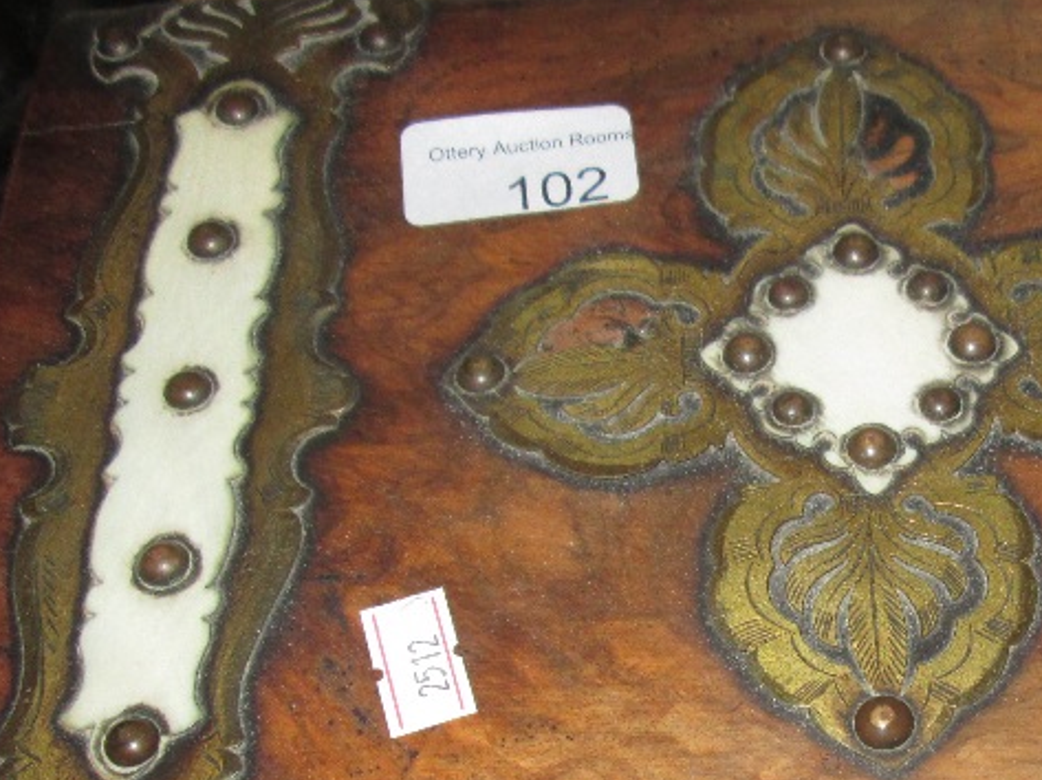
(1) Say the depth of the diamond-shaped pearl inlay. Reply in plain English.
Solution: The diamond-shaped pearl inlay sits 0.408 meters from the camera.
(2) Can you measure the brass cross ornament at column 855, row 386 to the mother of pearl inlay panel at column 183, row 439? Reply in plain English.
Solution: The vector from the brass cross ornament at column 855, row 386 to the mother of pearl inlay panel at column 183, row 439 has a length of 0.102 meters.
(3) What distance separates the brass cross ornament from the camera? Reply in plain English.
Solution: From the viewpoint of this photo, the brass cross ornament is 0.405 meters away.
